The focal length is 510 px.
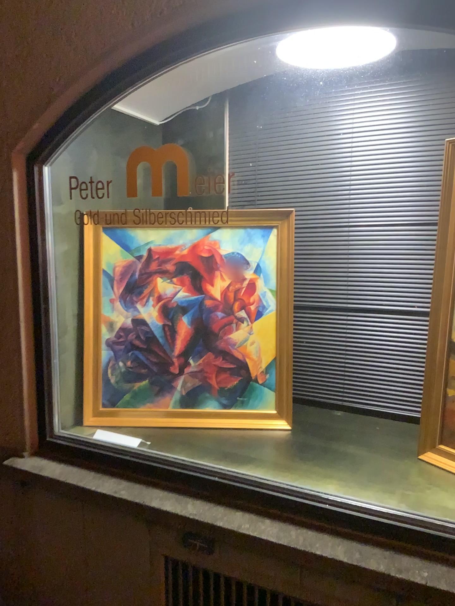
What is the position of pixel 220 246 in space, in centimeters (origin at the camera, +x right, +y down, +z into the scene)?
(-2, -18, 181)

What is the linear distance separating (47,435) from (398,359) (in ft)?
4.38

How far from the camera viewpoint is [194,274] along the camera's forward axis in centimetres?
216

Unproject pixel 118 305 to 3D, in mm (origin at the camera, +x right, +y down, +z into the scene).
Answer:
(-461, 39, 2164)

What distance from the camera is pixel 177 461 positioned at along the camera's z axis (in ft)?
5.66

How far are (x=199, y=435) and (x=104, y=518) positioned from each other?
438mm

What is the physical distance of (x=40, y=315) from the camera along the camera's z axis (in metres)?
1.88

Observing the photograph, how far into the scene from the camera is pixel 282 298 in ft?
5.10

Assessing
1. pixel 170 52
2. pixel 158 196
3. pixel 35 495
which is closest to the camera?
pixel 170 52

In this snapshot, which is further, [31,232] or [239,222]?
[31,232]

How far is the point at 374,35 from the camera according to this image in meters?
1.79

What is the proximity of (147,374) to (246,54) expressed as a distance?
135 centimetres

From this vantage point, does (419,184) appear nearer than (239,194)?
Yes

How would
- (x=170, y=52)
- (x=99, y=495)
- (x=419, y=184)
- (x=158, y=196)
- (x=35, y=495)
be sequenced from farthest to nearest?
1. (x=158, y=196)
2. (x=35, y=495)
3. (x=99, y=495)
4. (x=170, y=52)
5. (x=419, y=184)

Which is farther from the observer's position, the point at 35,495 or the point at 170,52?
the point at 35,495

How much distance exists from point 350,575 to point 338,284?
0.78 m

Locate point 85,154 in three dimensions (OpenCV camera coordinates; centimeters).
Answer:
(-60, -61, 215)

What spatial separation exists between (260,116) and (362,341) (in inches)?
51.8

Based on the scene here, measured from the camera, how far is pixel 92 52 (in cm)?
161

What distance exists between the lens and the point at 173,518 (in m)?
1.59

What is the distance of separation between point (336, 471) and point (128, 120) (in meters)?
1.75

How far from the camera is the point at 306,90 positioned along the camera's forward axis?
2082 mm

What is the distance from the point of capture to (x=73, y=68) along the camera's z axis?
1.65m
